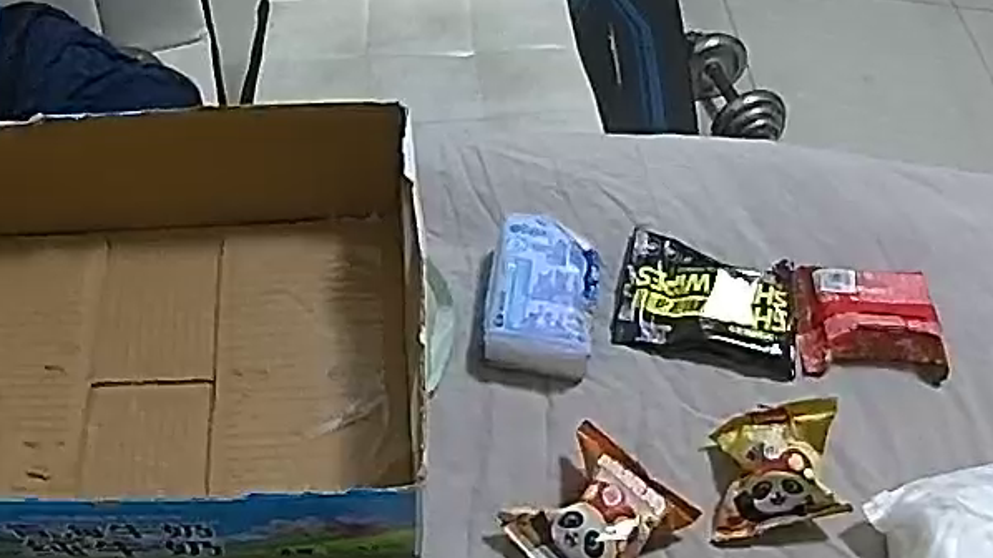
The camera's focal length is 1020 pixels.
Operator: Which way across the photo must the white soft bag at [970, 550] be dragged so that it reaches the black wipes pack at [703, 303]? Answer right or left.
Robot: Left
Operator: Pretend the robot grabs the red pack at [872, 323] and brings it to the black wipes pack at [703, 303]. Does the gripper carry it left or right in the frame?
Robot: Left
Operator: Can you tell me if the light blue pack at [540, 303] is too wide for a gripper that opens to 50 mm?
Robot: Yep
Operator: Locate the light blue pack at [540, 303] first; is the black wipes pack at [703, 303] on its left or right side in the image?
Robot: Right
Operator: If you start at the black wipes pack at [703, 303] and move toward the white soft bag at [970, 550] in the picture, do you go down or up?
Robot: Down
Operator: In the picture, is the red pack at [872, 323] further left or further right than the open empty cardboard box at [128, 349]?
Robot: Right
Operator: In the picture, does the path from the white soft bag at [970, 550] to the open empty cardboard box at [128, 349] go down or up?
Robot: Up
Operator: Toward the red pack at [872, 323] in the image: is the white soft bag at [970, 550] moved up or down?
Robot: Up
